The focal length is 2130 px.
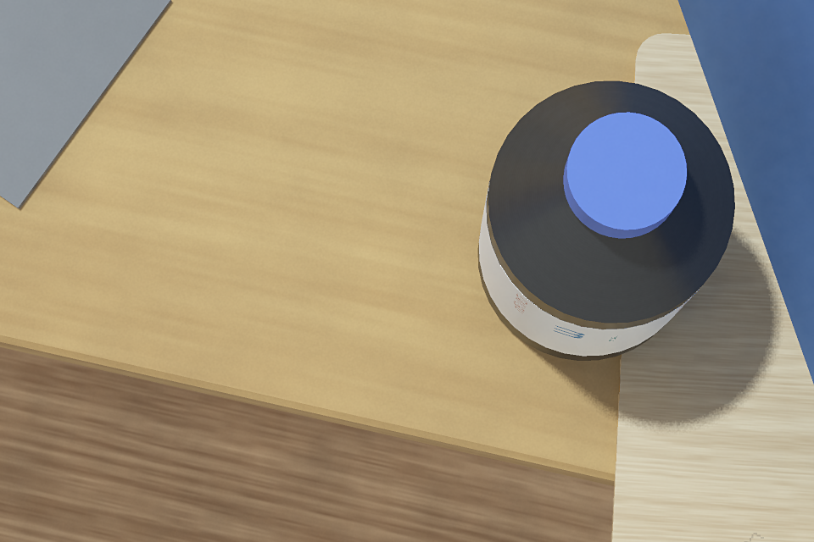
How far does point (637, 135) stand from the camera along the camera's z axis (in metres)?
0.534

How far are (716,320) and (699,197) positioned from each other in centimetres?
11.3

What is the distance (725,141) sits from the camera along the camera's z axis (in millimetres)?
673

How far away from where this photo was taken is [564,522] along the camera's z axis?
153.9 centimetres

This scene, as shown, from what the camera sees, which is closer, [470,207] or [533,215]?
[533,215]

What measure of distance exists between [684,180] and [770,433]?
0.500ft

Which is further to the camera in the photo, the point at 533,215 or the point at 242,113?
the point at 242,113

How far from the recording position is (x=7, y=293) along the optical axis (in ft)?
2.194

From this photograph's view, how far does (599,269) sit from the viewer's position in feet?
1.822

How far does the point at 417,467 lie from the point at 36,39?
0.903m

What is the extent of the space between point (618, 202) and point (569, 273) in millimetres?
35

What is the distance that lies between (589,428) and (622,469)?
16 millimetres

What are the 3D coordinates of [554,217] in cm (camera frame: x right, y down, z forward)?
(3.8, -1.4, 55.3)

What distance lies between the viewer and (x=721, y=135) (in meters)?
0.673

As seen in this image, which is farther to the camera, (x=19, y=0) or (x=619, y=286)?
(x=19, y=0)

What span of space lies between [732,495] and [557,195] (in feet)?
0.494

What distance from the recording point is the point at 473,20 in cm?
68.1

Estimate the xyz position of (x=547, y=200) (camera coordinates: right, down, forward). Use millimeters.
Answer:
(37, -18, 554)

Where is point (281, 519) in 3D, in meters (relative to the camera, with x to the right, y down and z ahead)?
(-0.090, 0.180, 1.540)

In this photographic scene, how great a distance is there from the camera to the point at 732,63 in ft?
2.074

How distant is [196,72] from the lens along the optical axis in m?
0.679
